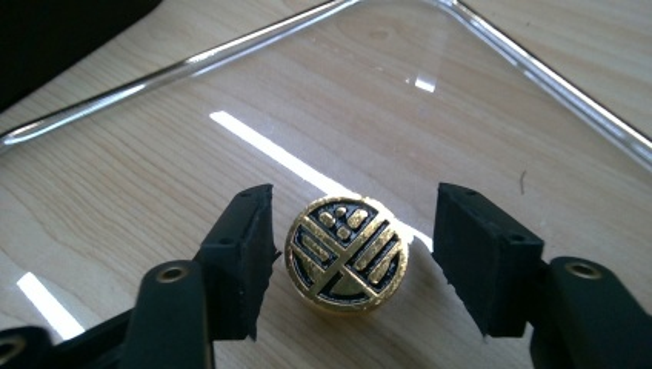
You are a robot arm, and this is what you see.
**Need depth of the spot at pixel (506, 77) from the camera. Give it in cm. Return JSON.**
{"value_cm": 15.4}

**In terms of distance from the camera, by what margin does the spot at pixel (154, 146) exceed the spot at pixel (483, 302)? Give it in cm. Return JSON.**
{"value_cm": 7.3}

**Say the depth of the spot at pixel (137, 209). Give it in cm. Return JSON.**
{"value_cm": 12.9}

**From the camera, how far is the spot at pixel (497, 216)? Give it in cm. Return JSON.**
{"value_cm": 7.5}

**How much more depth does the spot at pixel (100, 68) have than the spot at pixel (440, 242)? Give it in cm. Return JSON.**
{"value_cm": 7.6}

